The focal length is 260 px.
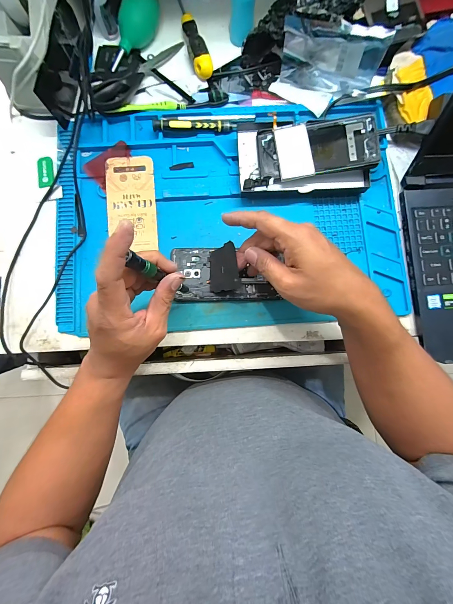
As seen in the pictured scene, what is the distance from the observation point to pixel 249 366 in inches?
14.61

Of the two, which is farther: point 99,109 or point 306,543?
point 99,109

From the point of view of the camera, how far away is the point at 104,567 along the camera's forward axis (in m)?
0.185

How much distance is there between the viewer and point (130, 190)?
0.373m

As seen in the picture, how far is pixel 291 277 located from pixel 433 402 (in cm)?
19.2

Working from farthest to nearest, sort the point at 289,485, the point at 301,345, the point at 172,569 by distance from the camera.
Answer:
the point at 301,345
the point at 289,485
the point at 172,569

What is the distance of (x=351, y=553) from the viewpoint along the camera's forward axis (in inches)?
6.68

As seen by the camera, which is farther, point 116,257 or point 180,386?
point 180,386

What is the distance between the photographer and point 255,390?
34.2 cm

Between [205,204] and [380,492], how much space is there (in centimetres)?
36.9

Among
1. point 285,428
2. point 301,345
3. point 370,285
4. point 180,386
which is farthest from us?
point 180,386

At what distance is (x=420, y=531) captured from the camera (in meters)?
0.185

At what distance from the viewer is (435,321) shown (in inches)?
13.61

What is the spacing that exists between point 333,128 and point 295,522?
0.446 metres

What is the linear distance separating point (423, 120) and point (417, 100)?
0.032 meters

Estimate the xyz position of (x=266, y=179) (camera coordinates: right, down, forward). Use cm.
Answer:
(5.4, -16.7, 35.9)

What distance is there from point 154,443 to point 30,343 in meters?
0.211

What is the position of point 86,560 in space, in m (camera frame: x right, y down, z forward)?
(-0.107, 0.197, 0.201)

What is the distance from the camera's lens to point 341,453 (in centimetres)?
25.1

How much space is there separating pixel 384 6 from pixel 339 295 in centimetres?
43.9

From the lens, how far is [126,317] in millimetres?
247

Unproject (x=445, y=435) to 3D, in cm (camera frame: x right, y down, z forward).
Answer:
(22.7, 13.8, 27.3)

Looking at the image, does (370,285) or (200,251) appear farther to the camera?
(200,251)
